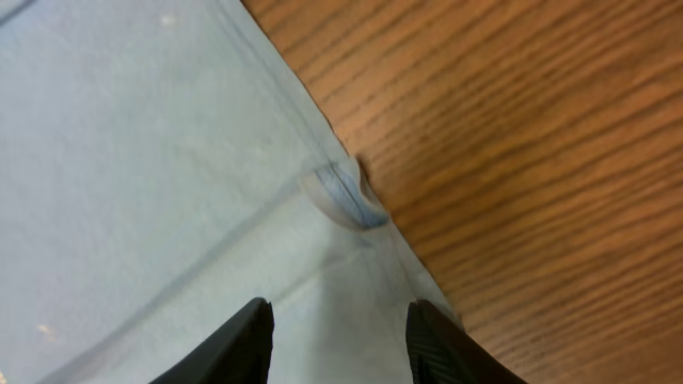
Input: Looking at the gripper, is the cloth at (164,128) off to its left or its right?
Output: left
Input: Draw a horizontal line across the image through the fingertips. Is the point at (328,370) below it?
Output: yes
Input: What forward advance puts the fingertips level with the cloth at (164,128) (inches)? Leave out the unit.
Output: 4.0
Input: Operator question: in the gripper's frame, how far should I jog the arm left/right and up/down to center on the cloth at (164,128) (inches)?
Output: left: 3.5, up: 1.1
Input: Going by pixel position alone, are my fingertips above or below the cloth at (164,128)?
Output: below
